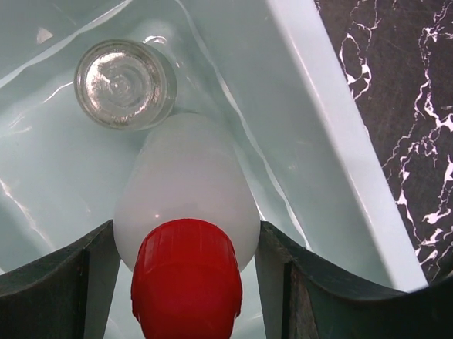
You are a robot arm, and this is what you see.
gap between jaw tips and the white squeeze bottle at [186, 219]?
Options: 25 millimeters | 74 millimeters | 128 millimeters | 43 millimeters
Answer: 43 millimeters
